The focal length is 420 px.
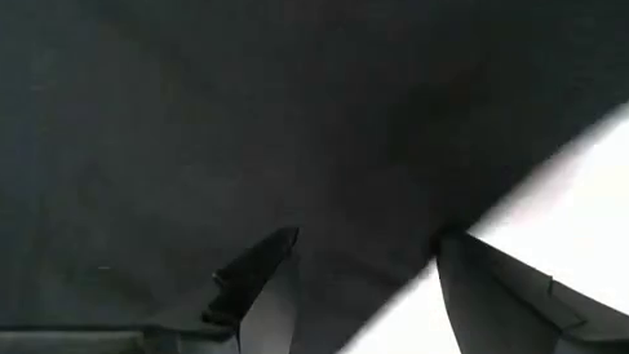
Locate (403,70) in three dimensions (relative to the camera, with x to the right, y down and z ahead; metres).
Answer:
(0.022, -0.026, 0.101)

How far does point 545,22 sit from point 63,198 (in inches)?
5.97

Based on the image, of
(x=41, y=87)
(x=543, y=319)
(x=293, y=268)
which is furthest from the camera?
(x=41, y=87)

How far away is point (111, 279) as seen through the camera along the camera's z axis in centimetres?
15.1

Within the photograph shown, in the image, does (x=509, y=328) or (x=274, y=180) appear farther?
(x=274, y=180)

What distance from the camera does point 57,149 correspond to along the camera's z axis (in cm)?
13.8

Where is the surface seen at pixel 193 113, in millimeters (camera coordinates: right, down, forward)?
(-34, -18, 120)

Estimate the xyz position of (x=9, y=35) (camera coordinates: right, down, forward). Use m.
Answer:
(-0.092, -0.043, 0.128)

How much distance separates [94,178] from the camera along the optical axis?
13.8 cm

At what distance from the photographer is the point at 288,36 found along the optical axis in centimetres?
10.6

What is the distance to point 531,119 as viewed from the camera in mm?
97

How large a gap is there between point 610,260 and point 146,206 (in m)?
0.134

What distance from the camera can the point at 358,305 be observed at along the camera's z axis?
12.9 centimetres

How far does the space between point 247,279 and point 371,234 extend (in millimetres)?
53

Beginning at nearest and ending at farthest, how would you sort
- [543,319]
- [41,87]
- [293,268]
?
[543,319], [293,268], [41,87]

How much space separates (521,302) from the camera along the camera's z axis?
6.6 cm

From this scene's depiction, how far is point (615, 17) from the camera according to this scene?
8.6cm

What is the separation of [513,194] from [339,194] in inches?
1.78

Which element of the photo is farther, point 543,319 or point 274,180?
point 274,180

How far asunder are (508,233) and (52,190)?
145 millimetres

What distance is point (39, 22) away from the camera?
12.4 centimetres

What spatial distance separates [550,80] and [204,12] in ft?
0.285

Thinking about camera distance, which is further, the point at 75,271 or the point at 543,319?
the point at 75,271
